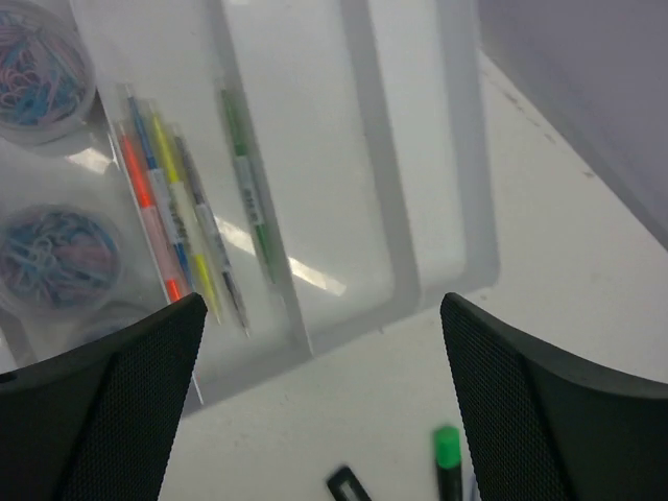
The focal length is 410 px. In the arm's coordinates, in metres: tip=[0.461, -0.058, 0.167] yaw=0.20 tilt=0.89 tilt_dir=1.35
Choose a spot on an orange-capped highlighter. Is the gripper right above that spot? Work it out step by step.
Orange-capped highlighter: at (168, 266)
Going straight down, the gripper lands at: (224, 277)
Error right in the image ≈ -0.036 m
Error up in the image ≈ 0.009 m
Image right, in the arm's axes = (cos(yaw), sin(yaw)) = (cos(0.20), sin(0.20)) = (0.980, 0.199)
Image up, in the arm's axes = (-sin(yaw), cos(yaw)) = (-0.199, 0.980)
Move = error right * image right + error up * image up = -0.036 * (0.980, 0.199) + 0.009 * (-0.199, 0.980) = (-0.037, 0.002) m
New position = tip + move = (0.461, -0.058) + (-0.037, 0.002) = (0.424, -0.056) m
Length of the move = sqrt((-0.037)^2 + 0.002^2) = 0.037 m
Lined up (within 0.02 m)? 0.037 >= 0.02, so no
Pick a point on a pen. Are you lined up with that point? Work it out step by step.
Pen: at (205, 214)
Going straight down, the gripper lands at: (224, 277)
Error right in the image ≈ -0.012 m
Error up in the image ≈ 0.044 m
Image right, in the arm's axes = (cos(yaw), sin(yaw)) = (cos(0.20), sin(0.20)) = (0.980, 0.199)
Image up, in the arm's axes = (-sin(yaw), cos(yaw)) = (-0.199, 0.980)
Move = error right * image right + error up * image up = -0.012 * (0.980, 0.199) + 0.044 * (-0.199, 0.980) = (-0.021, 0.041) m
New position = tip + move = (0.461, -0.058) + (-0.021, 0.041) = (0.440, -0.017) m
Length of the move = sqrt((-0.021)^2 + 0.041^2) = 0.046 m
Lined up (within 0.02 m)? 0.046 >= 0.02, so no
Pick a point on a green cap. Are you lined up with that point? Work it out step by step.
Green cap: at (446, 437)
Going straight down, the gripper lands at: (224, 277)
Error right in the image ≈ 0.216 m
Error up in the image ≈ -0.169 m
Image right, in the arm's axes = (cos(yaw), sin(yaw)) = (cos(0.20), sin(0.20)) = (0.980, 0.199)
Image up, in the arm's axes = (-sin(yaw), cos(yaw)) = (-0.199, 0.980)
Move = error right * image right + error up * image up = 0.216 * (0.980, 0.199) + (-0.169) * (-0.199, 0.980) = (0.245, -0.123) m
New position = tip + move = (0.461, -0.058) + (0.245, -0.123) = (0.706, -0.181) m
Length of the move = sqrt(0.245^2 + (-0.123)^2) = 0.274 m
Lined up (within 0.02 m)? 0.274 >= 0.02, so no
